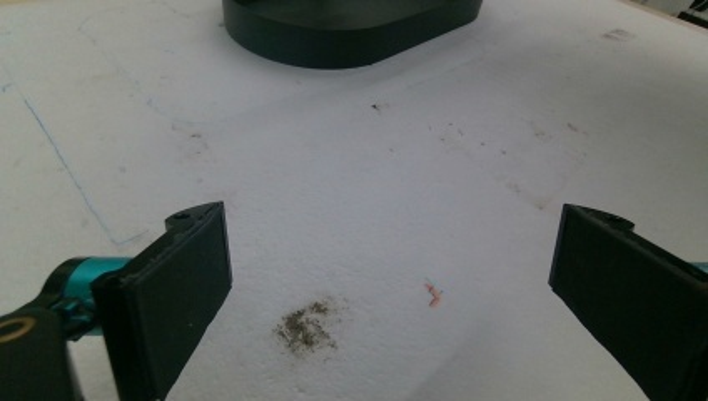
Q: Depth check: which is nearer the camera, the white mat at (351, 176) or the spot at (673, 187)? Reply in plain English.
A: Of the white mat at (351, 176) and the spot at (673, 187), the shallower in depth is the white mat at (351, 176).
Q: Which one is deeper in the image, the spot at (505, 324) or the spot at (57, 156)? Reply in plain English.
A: Checking the spot at (57, 156) against the spot at (505, 324), the farther from the camera turns out to be the spot at (57, 156).
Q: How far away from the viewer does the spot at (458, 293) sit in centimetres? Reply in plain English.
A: By my estimate, the spot at (458, 293) is 16 centimetres from the camera.
